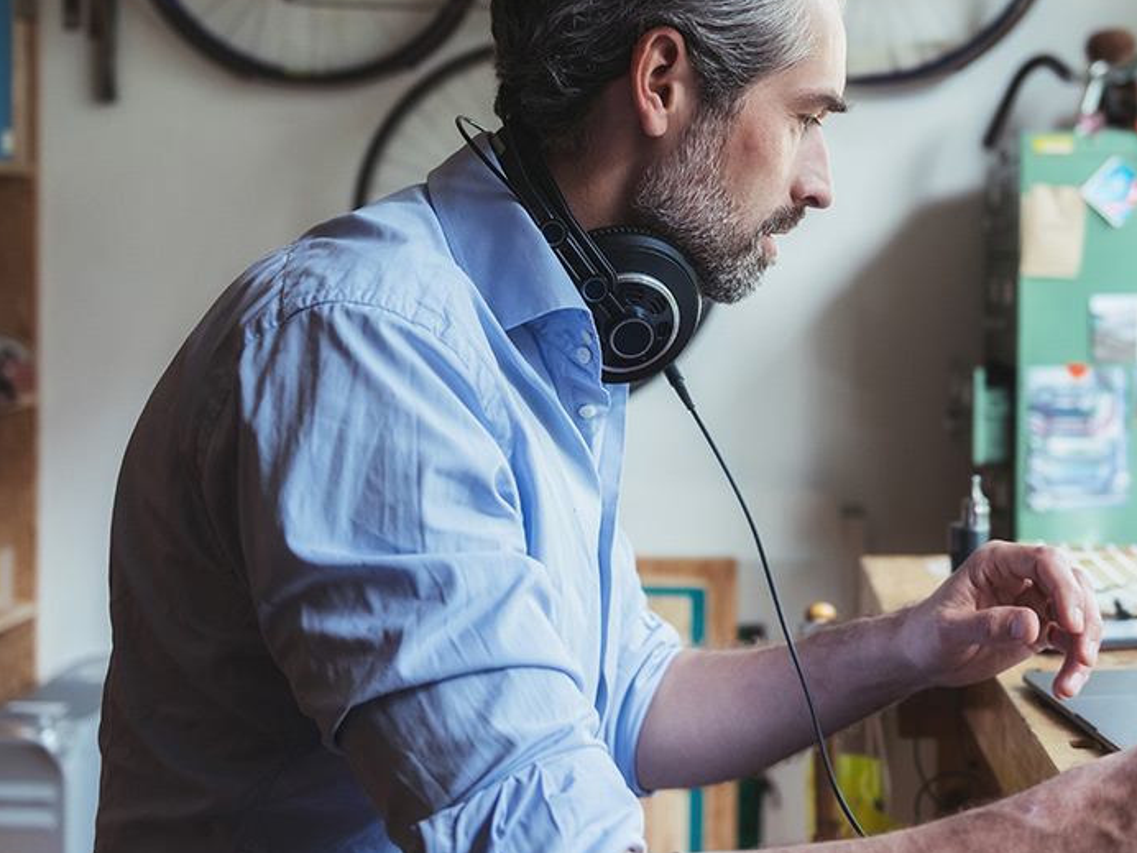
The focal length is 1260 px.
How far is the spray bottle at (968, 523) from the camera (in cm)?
160.9
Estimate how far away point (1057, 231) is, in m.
2.020
